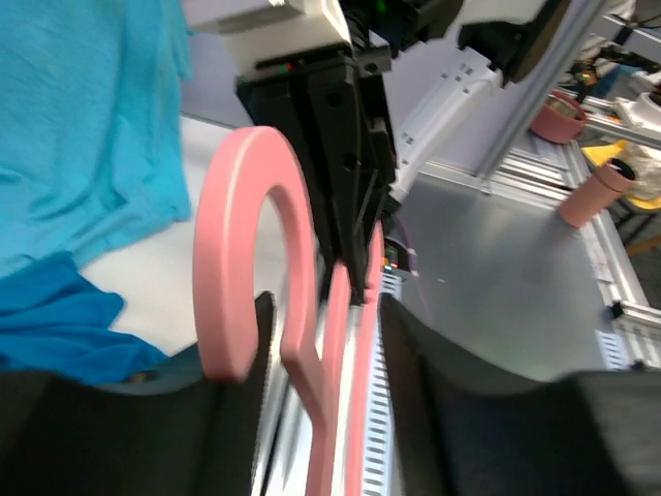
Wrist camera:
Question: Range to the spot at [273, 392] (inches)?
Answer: 18.9 in

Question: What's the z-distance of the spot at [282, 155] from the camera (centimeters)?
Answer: 10.5 cm

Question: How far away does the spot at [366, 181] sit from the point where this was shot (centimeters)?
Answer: 24.2 cm

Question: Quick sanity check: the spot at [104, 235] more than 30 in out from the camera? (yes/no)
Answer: No

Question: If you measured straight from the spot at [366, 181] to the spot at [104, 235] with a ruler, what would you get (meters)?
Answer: 0.440 m

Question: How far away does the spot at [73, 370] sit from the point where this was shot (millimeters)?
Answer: 408 mm

